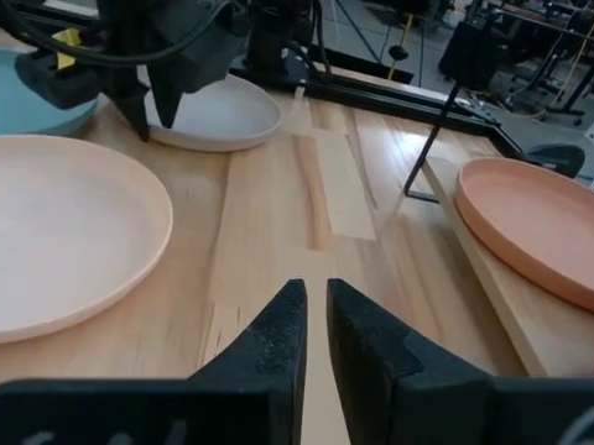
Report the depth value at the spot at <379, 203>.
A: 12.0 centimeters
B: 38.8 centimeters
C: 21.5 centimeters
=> B: 38.8 centimeters
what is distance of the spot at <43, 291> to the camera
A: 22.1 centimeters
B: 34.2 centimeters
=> A: 22.1 centimeters
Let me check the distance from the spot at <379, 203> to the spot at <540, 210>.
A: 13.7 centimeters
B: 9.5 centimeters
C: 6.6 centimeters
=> A: 13.7 centimeters
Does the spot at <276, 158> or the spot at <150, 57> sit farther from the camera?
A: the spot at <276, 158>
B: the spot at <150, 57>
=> A: the spot at <276, 158>
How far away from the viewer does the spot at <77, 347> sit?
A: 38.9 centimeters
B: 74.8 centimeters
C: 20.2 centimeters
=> C: 20.2 centimeters
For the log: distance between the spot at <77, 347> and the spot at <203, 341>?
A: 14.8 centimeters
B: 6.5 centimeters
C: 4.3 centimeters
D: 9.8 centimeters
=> B: 6.5 centimeters
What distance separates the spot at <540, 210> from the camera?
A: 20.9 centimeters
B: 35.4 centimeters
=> B: 35.4 centimeters
